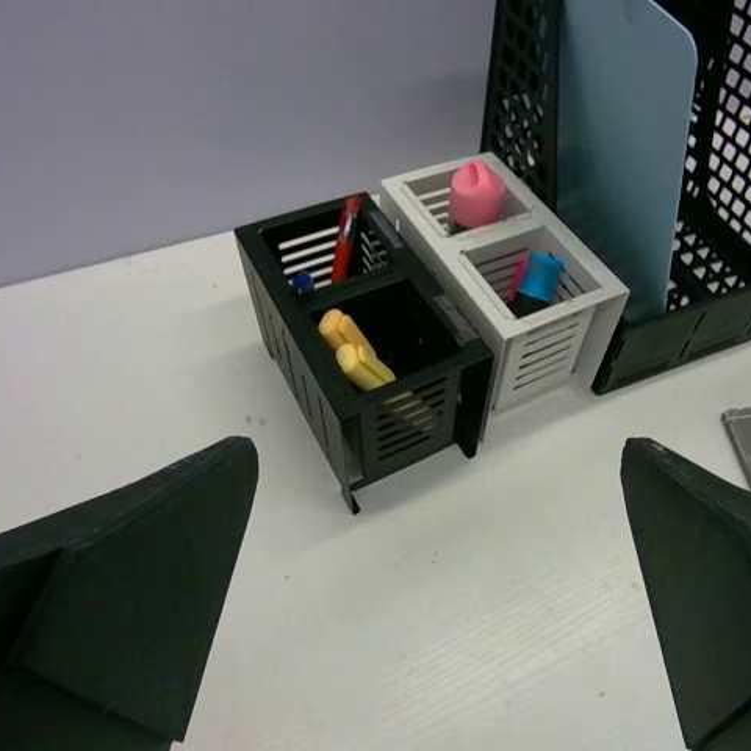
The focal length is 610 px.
Along the viewing direction, how far away is the pale blue folder seen at column 629, row 55? Reply in plain English.

36.8cm, roughly.

How far is the pale blue folder seen at column 629, row 55 displaced sideways from the gripper fingers? Reply in plain English.

About 10.8cm right.

Is the white organizer seen at column 548, row 348 within a radius of 51cm around the gripper fingertips?

yep

how much distance between gripper fingers and the red pen seen at column 348, row 222
Reply in plain English.

About 34.5cm.

